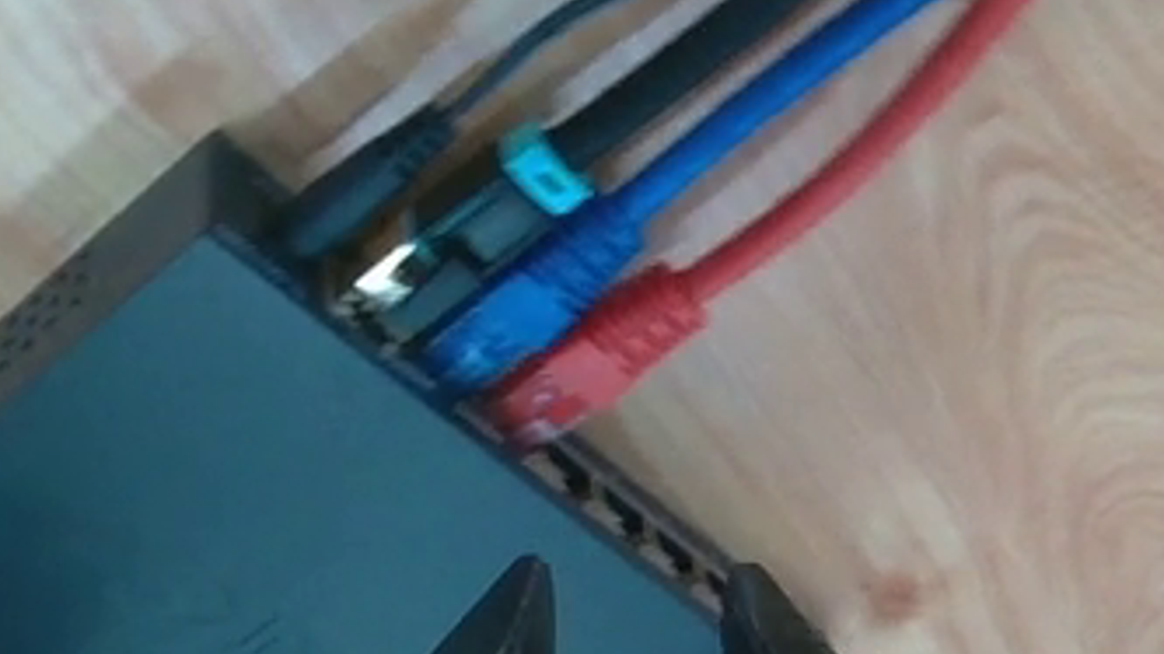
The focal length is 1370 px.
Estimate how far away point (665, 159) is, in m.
0.184
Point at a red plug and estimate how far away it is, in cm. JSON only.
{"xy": [648, 309], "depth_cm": 19.3}
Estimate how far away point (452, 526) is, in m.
0.202
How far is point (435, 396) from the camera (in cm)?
18.9
